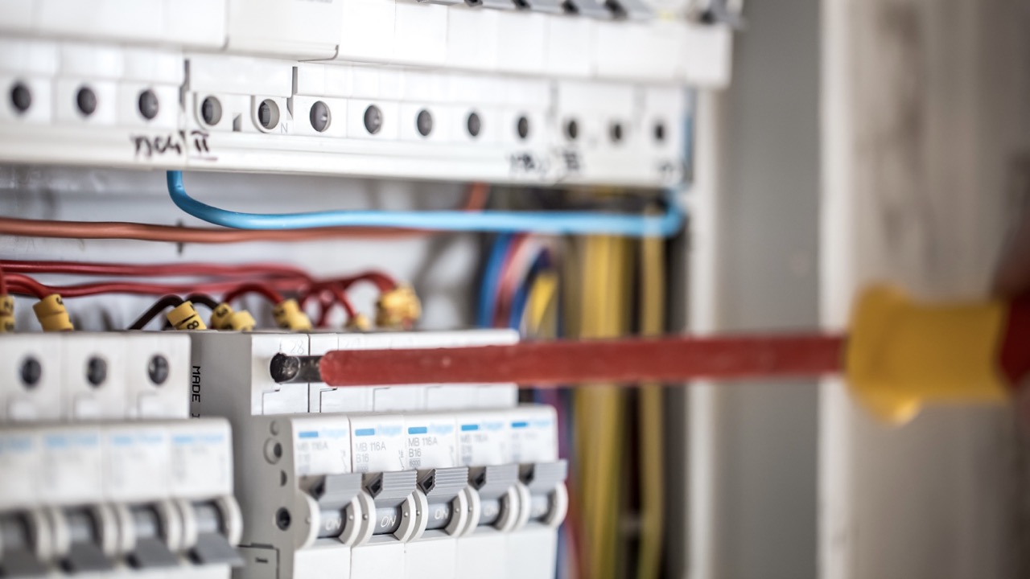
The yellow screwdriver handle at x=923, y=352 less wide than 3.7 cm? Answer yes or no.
yes
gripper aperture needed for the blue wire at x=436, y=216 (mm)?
It measures about 4 mm.
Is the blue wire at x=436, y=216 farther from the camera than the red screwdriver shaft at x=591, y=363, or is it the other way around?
The farther one is the blue wire.
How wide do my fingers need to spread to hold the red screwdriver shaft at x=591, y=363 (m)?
Approximately 0.007 m.
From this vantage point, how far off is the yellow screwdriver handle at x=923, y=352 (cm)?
31.4 cm.
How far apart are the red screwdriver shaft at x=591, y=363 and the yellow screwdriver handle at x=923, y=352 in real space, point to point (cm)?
It comes to 6.2 cm.
